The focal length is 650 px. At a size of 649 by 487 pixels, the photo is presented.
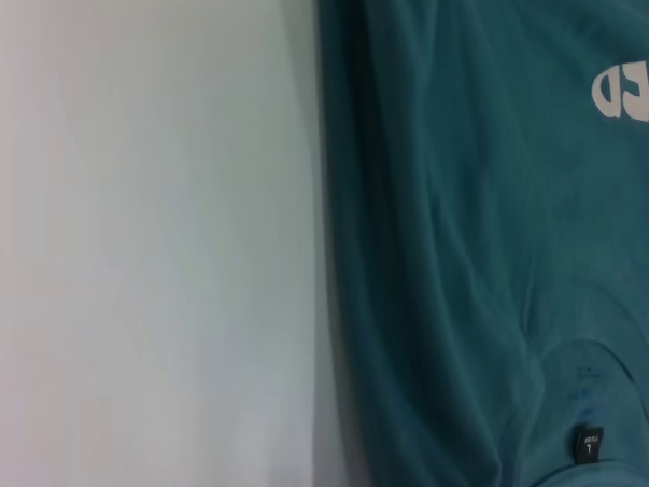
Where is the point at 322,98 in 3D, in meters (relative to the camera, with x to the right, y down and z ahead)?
(-0.001, -0.042, 0.189)

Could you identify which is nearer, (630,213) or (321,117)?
(321,117)

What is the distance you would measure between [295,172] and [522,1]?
0.143 m

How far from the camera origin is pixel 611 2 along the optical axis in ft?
0.976

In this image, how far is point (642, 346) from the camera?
312mm

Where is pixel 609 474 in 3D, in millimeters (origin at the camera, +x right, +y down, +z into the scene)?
(120, 97, 279)

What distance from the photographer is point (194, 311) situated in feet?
0.505

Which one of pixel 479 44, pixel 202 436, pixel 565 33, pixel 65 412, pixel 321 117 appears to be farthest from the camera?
pixel 565 33

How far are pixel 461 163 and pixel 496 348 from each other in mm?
64

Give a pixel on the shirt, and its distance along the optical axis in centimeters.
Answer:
[491,251], 22.7 centimeters

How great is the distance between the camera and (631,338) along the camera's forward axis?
0.305 metres

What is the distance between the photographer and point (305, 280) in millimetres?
178

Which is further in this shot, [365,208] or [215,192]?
[365,208]

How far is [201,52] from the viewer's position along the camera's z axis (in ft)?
0.532

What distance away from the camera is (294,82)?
18.2cm

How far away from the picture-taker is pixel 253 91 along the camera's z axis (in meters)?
0.172

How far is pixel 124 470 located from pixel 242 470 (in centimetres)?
3.1

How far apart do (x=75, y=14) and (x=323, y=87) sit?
7.2cm
